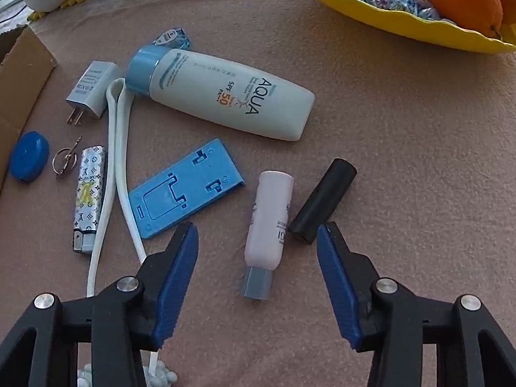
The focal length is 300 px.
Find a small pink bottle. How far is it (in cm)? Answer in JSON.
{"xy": [268, 227], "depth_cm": 15.3}
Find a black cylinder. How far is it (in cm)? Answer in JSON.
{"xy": [321, 200], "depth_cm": 15.9}
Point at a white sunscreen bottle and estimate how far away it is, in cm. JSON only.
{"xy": [226, 93], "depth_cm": 18.8}
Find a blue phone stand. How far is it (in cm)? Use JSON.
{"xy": [186, 188], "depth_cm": 18.2}
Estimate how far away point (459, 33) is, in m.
0.155
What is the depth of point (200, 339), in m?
0.144
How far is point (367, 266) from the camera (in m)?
0.084
